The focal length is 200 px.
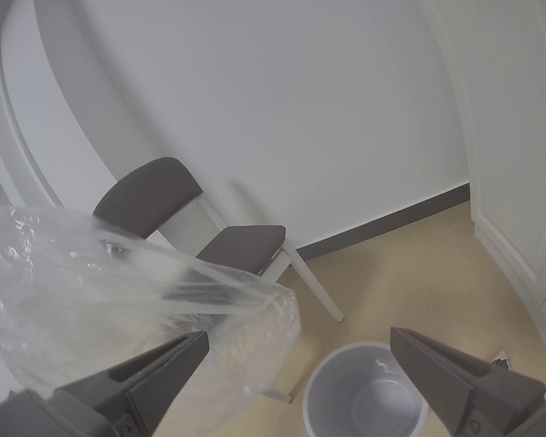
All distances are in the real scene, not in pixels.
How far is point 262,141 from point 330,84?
0.33m

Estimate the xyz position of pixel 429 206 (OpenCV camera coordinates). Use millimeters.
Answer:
(688, -65, 713)

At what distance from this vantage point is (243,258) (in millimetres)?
452

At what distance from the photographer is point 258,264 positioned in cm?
42.0

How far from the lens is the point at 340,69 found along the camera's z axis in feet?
1.82

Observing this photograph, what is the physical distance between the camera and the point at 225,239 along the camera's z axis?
0.63 m

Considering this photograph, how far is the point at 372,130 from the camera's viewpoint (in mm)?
632

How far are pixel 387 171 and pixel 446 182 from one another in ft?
0.95

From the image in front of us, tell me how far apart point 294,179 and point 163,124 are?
2.069 ft

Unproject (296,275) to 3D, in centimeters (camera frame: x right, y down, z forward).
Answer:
(11.8, 28.9, 97.2)

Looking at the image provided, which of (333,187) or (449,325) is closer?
(449,325)

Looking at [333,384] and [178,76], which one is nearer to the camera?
[333,384]

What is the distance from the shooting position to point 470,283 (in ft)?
1.37

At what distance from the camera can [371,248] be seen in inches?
32.12

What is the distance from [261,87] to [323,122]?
255 mm

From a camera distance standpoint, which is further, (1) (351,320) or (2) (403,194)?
(2) (403,194)

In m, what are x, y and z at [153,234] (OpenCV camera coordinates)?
(-0.481, 0.057, 0.730)

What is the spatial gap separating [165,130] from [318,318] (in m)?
1.02

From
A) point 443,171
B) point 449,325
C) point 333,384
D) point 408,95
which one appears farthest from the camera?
point 443,171

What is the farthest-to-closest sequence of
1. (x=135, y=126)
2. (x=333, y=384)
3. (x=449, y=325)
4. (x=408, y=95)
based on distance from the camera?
(x=135, y=126), (x=408, y=95), (x=449, y=325), (x=333, y=384)

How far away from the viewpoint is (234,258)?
1.563 feet

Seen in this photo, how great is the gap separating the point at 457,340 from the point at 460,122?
0.76 m

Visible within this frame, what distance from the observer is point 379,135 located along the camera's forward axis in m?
0.63
